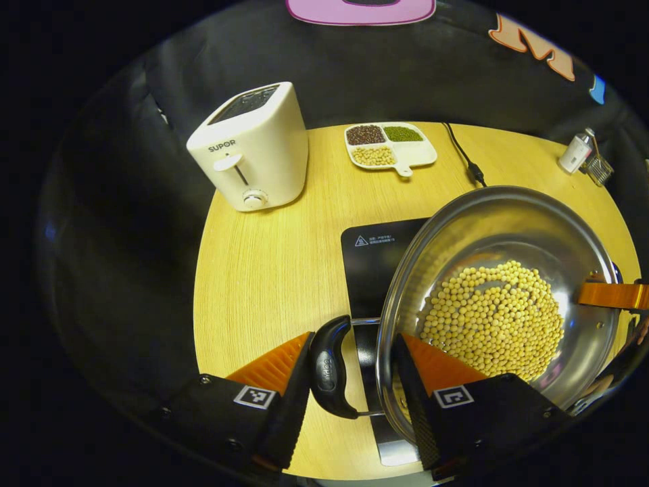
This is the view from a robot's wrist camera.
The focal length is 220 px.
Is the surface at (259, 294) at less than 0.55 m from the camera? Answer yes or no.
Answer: Yes.
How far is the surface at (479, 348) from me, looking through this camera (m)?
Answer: 0.138 m.
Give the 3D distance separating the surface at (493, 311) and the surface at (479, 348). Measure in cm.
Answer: 4.3 cm.
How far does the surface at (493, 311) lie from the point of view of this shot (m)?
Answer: 0.149 m.
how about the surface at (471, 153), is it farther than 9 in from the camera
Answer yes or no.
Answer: Yes.
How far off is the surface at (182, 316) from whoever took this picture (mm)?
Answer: 293 mm.
